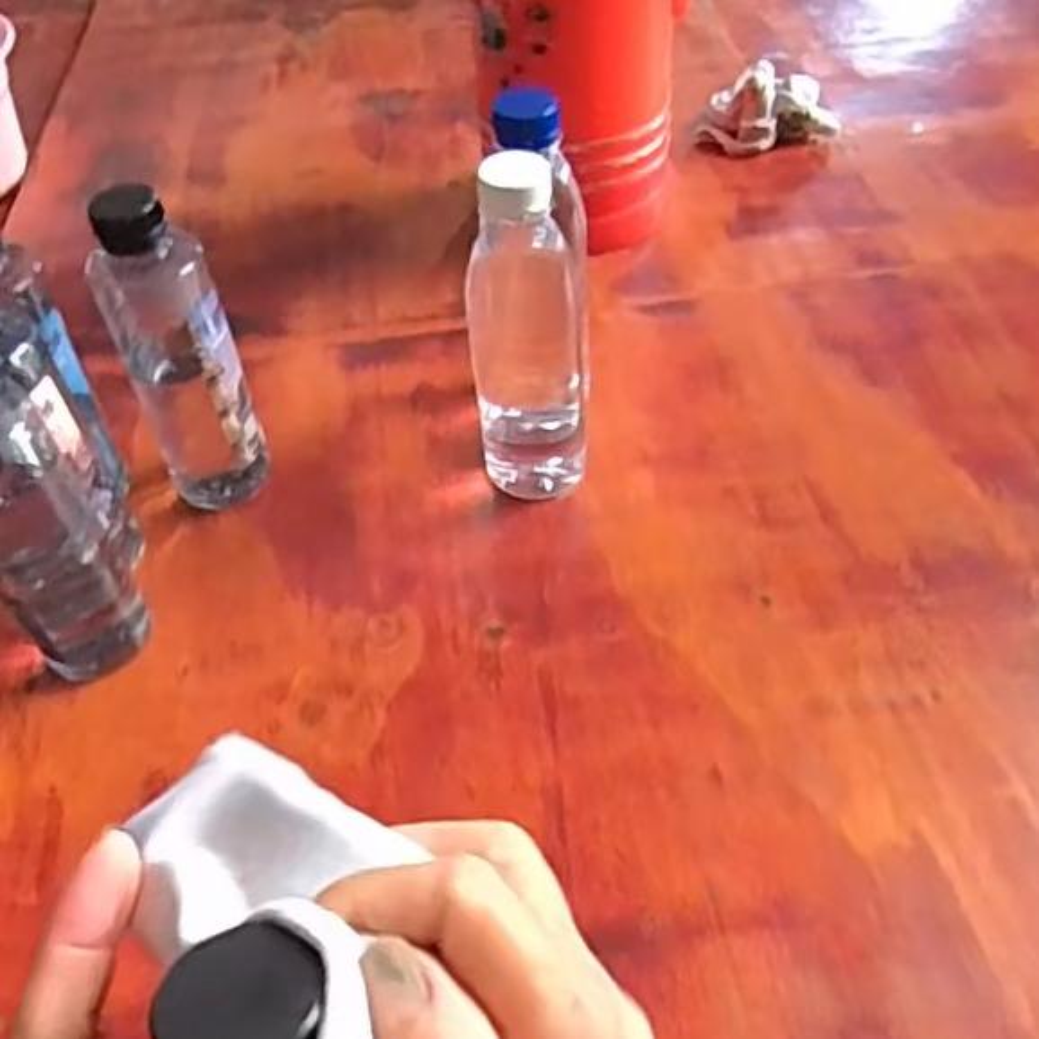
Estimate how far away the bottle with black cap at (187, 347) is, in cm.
54.8
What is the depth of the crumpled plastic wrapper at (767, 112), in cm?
81.5
